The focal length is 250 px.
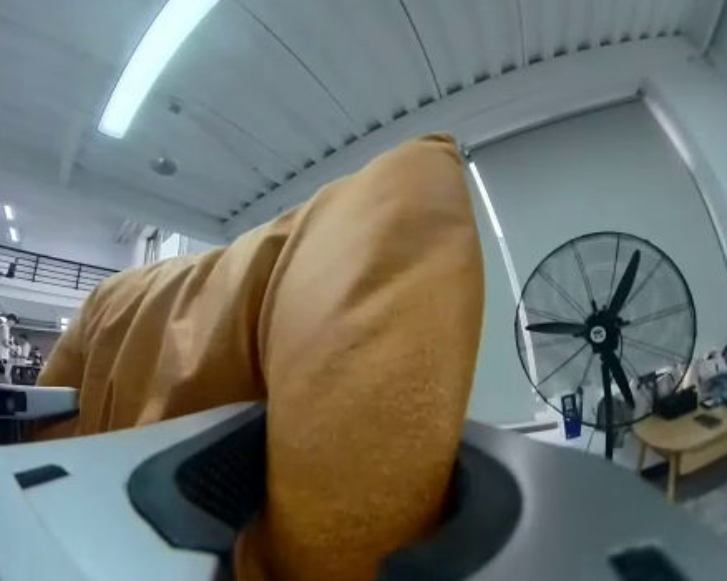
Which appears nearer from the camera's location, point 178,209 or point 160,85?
point 160,85

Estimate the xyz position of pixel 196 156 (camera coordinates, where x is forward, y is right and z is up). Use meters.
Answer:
(1.732, -1.434, 1.191)

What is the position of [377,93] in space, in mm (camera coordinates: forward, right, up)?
(1601, 150, 1473)

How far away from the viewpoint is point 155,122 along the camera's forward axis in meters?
1.251

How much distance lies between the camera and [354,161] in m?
2.027

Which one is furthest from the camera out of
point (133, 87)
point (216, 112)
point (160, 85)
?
point (216, 112)

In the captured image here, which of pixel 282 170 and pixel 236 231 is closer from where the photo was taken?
pixel 282 170

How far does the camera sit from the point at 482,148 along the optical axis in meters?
1.826

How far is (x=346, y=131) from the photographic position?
1931 millimetres

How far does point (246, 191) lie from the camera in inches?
94.50

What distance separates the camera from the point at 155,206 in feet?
6.670

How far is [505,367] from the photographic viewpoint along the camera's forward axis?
5.168ft

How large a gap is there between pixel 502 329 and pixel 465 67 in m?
1.895

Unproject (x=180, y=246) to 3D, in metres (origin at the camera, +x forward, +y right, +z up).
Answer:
(4.367, -3.838, 0.932)

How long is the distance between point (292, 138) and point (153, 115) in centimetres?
113.4

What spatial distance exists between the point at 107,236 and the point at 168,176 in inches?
267.26

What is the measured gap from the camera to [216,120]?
4.789 feet

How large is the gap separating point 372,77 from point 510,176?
4.073 ft

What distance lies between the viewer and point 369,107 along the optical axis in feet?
5.623

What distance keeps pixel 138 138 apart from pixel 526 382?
338.0 cm

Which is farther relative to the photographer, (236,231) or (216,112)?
(236,231)

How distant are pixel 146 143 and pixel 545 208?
3108 millimetres

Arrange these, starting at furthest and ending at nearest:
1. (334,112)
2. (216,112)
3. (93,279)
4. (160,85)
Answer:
1. (93,279)
2. (334,112)
3. (216,112)
4. (160,85)
